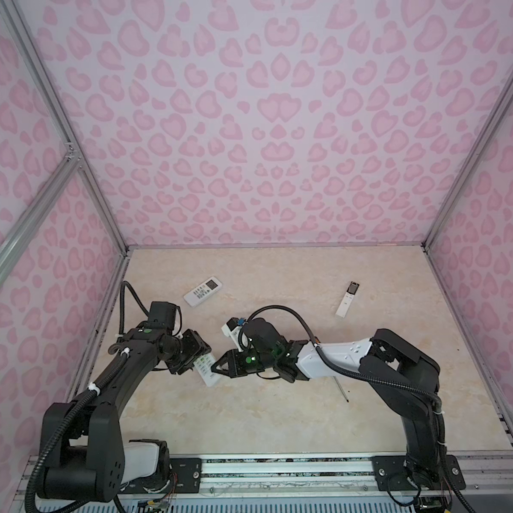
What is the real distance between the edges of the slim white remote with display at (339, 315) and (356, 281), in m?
0.145
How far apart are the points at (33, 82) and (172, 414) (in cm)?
90.2
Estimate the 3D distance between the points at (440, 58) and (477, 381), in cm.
86.4
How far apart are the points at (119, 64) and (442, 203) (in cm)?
108.8
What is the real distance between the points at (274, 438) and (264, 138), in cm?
83.0
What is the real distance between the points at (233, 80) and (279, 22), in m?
0.167
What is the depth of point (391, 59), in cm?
80.8
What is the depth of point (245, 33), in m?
0.764
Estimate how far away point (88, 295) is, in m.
1.045
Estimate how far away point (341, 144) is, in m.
0.967
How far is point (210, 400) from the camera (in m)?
0.861
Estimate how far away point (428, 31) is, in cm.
76.1
